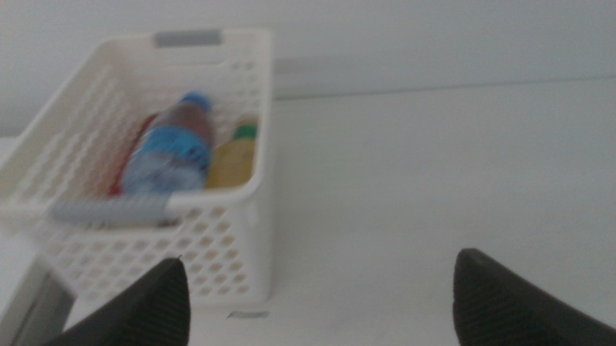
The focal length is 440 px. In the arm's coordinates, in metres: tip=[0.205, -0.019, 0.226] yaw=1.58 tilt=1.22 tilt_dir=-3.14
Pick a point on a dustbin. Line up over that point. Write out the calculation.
Dustbin: at (231, 239)
Where the gripper would land: below the image
Error right in the image ≈ -0.057 m
Error up in the image ≈ 0.130 m
Image right, in the arm's axes = (cos(yaw), sin(yaw)) = (cos(1.58), sin(1.58)) = (-0.009, 1.000)
Image up, in the arm's axes = (-sin(yaw), cos(yaw)) = (-1.000, -0.009)
Move = error right × image right + error up × image up = -0.057 × (-0.009, 1.000) + 0.130 × (-1.000, -0.009) = (-0.129, -0.058) m
New position = tip + move = (0.205, -0.019) + (-0.129, -0.058) = (0.076, -0.077) m
Distance to move = √((-0.129)² + (-0.058)²) = 0.141 m
Lined up to begin with (within 0.02 m)? 0.141 ≥ 0.02, so no
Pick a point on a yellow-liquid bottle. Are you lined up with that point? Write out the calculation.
Yellow-liquid bottle: at (231, 164)
Where the gripper would land: below the image
Error right in the image ≈ -0.076 m
Error up in the image ≈ 0.250 m
Image right, in the arm's axes = (cos(yaw), sin(yaw)) = (cos(1.58), sin(1.58)) = (-0.009, 1.000)
Image up, in the arm's axes = (-sin(yaw), cos(yaw)) = (-1.000, -0.009)
Move = error right × image right + error up × image up = -0.076 × (-0.009, 1.000) + 0.250 × (-1.000, -0.009) = (-0.249, -0.078) m
New position = tip + move = (0.205, -0.019) + (-0.249, -0.078) = (-0.044, -0.097) m
Distance to move = √((-0.249)² + (-0.078)²) = 0.261 m
Lined up (within 0.02 m)? 0.261 ≥ 0.02, so no
